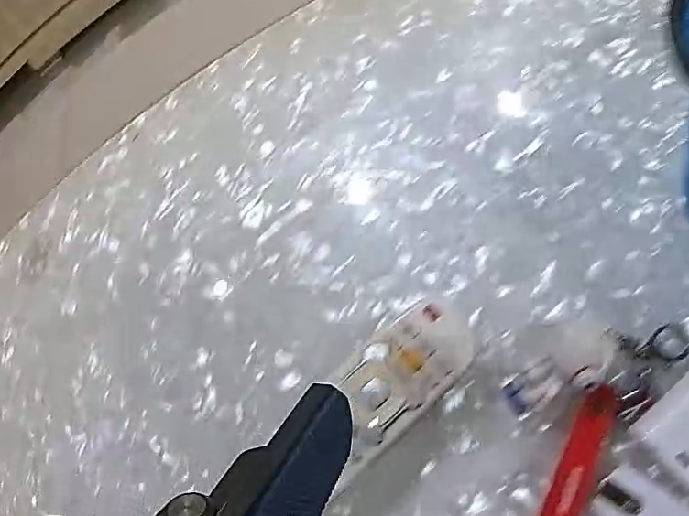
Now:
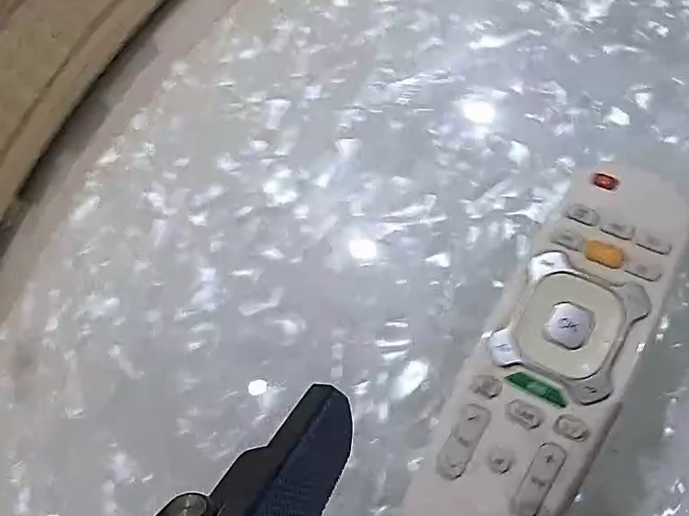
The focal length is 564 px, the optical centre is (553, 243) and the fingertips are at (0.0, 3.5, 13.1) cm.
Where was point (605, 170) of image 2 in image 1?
[436, 304]
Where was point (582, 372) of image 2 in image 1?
[370, 423]
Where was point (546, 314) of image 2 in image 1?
[364, 381]
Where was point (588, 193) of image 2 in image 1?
[418, 316]
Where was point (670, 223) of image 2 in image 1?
[457, 357]
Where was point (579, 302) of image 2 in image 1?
[385, 382]
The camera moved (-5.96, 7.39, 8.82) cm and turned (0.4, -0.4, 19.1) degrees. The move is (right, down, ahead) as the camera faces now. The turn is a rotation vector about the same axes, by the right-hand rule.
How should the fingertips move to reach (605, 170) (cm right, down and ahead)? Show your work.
Same point in image 1: (436, 304)
Lens distortion: small
With the camera's turn undone = (436, 304) rotated by (-0.4, 0.4, -19.1) degrees = (467, 342)
Disparity in y = 342 - 170 = 172 px
Pixels from centre = 342 - 243 = 99 px
Depth = (focal length * move down - pixels from centre * move ahead) / disparity = (564 * 7.39 - 99 * 8.82) / 172 = (4167.96 - 873.18) / 172 = 3294.78 / 172 = 19.2 cm
Right of the camera = (x - centre x) * depth / focal length = (605 - 553) * 19.2 / 564 = 1.8 cm
Down from the camera = (y - centre y) * depth / focal length = (170 - 243) * 19.2 / 564 = -2.5 cm
From the fingertips = (right, down, depth) - fingertips = (1.8, -2.5, 19.2) - (0.0, 3.5, 13.1) = (1.8, -6.0, 6.1) cm
Would closing now pinch that exact spot? no
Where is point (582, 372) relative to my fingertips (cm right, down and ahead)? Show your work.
Same point in image 1: (370, 423)
Lens distortion: too large to triangulate
Depth ~ 15.9 cm
Right of the camera = (x - centre x) * depth / focal length = (582 - 553) * 15.9 / 564 = 0.8 cm
Down from the camera = (y - centre y) * depth / focal length = (372 - 243) * 15.9 / 564 = 3.6 cm
From the fingertips = (right, down, depth) - fingertips = (0.8, 3.6, 15.9) - (0.0, 3.5, 13.1) = (0.8, 0.1, 2.8) cm
Would closing now pinch that exact spot? no
